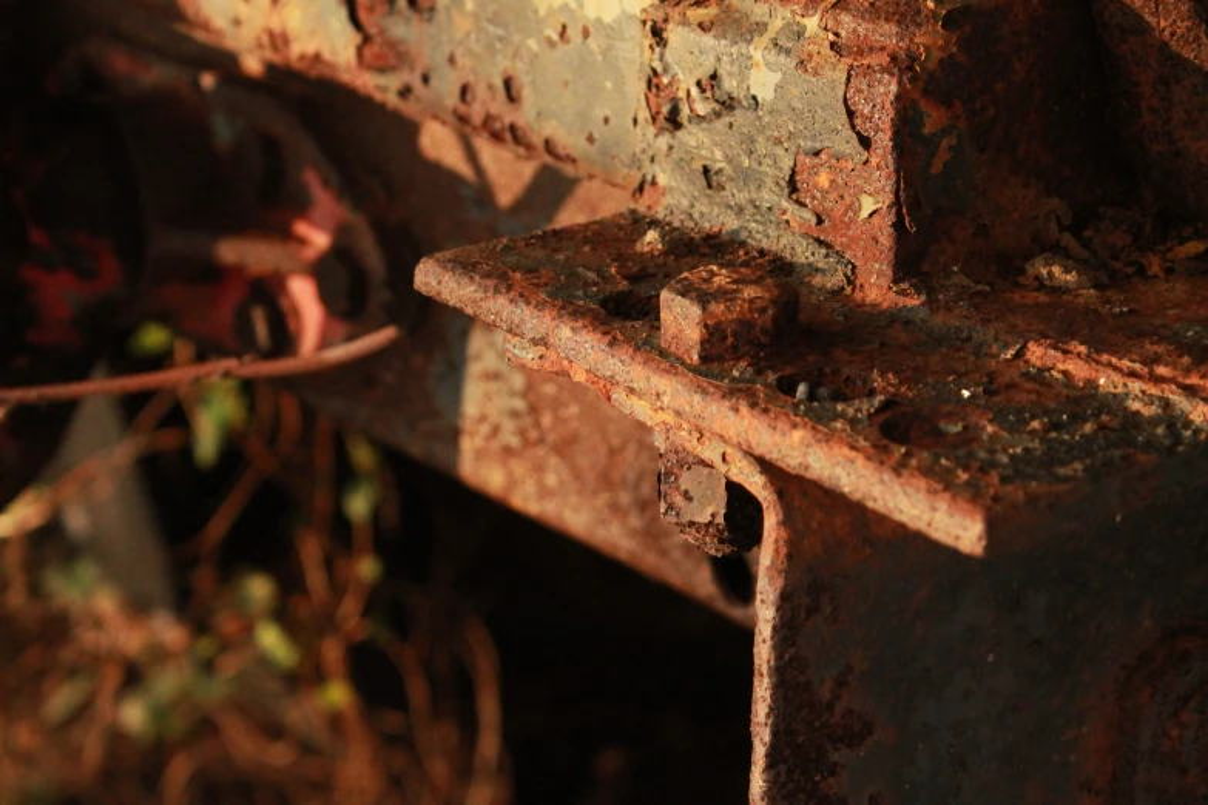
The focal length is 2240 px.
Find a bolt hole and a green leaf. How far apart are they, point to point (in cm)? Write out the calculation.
Bolt hole: at (927, 427), depth: about 33.1 cm
Green leaf: at (216, 420), depth: about 85.5 cm
Difference in the image plane: about 19.6 cm
Depth difference = 85.5 - 33.1 = 52.4 cm
Distance = sqrt(difference in the image plane^2 + depth difference^2) = sqrt(19.6^2 + 52.4^2) = 55.9 cm
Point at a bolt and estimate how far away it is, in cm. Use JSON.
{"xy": [725, 313], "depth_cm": 34.5}
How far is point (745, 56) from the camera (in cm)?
38.2
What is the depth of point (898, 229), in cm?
37.1
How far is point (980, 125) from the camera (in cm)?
37.3
